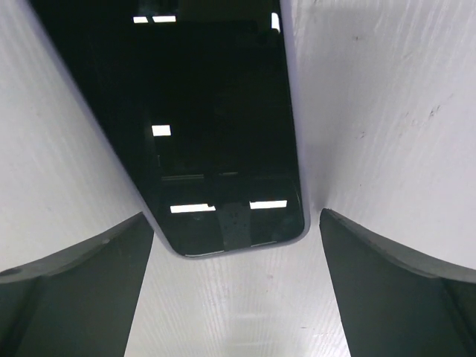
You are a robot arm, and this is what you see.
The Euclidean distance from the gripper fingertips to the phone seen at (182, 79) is 7.5 centimeters.
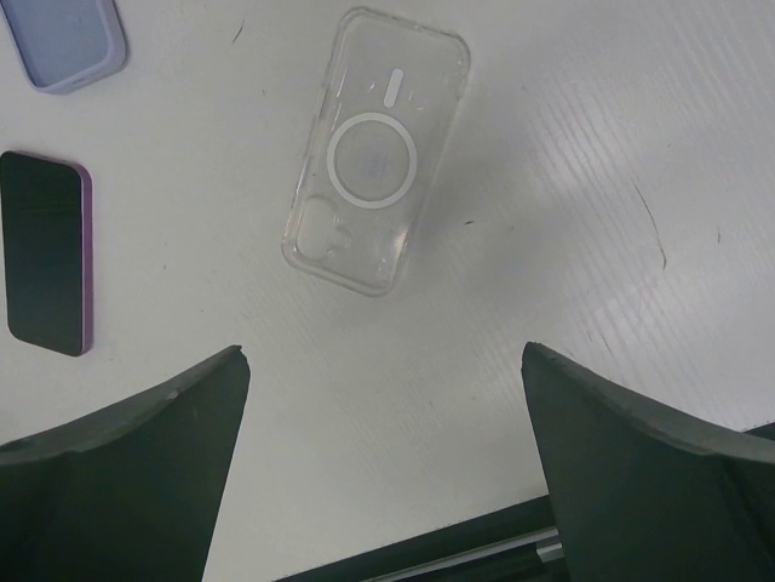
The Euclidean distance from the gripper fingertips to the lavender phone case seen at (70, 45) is 31.3 centimeters.
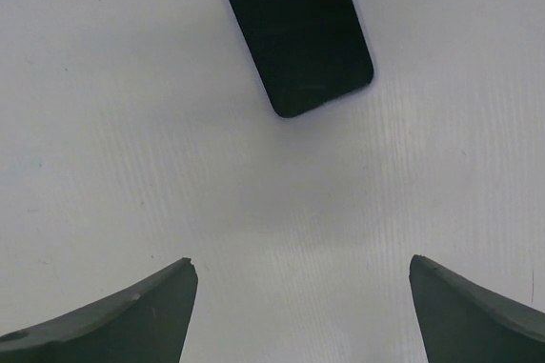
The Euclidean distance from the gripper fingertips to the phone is 15.3 centimeters.
